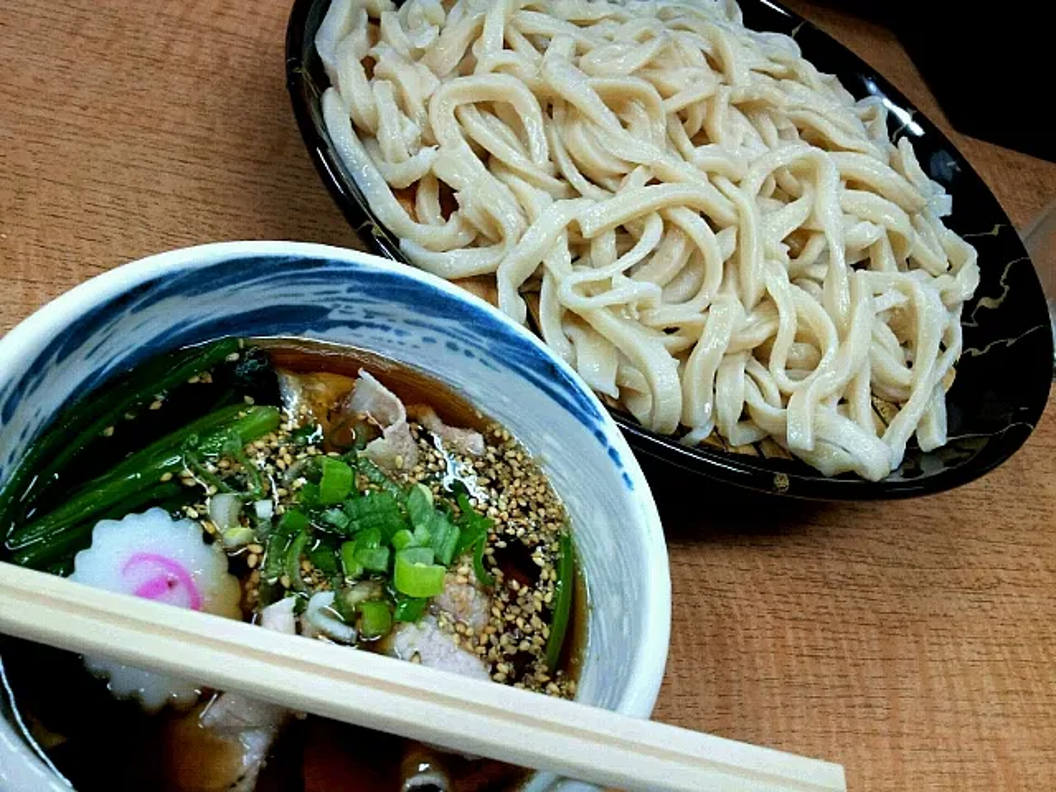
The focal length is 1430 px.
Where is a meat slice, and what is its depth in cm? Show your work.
Position in the image: (433, 649)
Endpoints: (390, 632), (490, 675)
Size in the image = sqrt((490 - 390)**2 + (675 - 632)**2) = 109 px
Actual size ~ 2.4 cm
Distance from the camera = focal length * actual size / size in the image = 1430 * 2.4 / 109 = 31.5 cm
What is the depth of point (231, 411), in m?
0.330
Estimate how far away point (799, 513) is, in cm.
43.2
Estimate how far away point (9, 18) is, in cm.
44.2
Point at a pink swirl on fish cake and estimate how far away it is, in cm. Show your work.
Position in the image: (164, 579)
Endpoints: (126, 561), (202, 599)
Size in the image = sqrt((202 - 126)**2 + (599 - 561)**2) = 85 px
Actual size ~ 1.8 cm
Distance from the camera = focal length * actual size / size in the image = 1430 * 1.8 / 85 = 30.3 cm
